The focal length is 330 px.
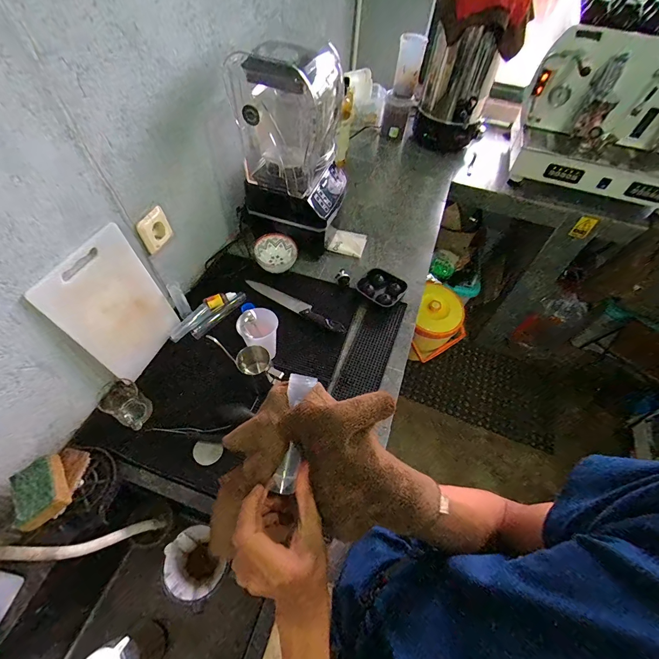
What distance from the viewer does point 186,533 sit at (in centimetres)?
61.9

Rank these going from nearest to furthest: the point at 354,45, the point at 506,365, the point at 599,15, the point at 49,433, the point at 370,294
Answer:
1. the point at 49,433
2. the point at 370,294
3. the point at 599,15
4. the point at 354,45
5. the point at 506,365

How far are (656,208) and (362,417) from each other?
169.1 centimetres

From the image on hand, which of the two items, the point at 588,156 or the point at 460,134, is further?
the point at 460,134

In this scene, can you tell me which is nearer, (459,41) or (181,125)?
(181,125)

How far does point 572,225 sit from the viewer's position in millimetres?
1327

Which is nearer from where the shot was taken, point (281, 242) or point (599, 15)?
point (281, 242)

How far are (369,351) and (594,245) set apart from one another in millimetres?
1266

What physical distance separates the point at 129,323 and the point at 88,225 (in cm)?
21.0

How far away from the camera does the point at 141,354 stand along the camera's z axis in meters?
0.74

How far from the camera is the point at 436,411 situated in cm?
183.8

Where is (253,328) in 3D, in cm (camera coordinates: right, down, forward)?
(-17.3, -0.2, 75.1)

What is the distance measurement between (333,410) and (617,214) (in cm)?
159.9

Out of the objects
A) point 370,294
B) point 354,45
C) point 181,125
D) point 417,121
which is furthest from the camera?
point 354,45

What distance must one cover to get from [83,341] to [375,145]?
1517mm

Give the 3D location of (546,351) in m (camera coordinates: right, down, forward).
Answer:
(1.290, 0.133, 1.959)

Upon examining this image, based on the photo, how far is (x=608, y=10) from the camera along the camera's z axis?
3.495ft

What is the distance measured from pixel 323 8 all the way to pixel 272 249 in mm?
986

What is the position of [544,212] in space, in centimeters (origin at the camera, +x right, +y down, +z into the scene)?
(86.6, -47.0, 132.5)

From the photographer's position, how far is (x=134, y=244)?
2.208ft

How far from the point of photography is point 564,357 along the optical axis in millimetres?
1879

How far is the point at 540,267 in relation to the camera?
165.4 cm

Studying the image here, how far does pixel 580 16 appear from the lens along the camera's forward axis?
111.4 cm
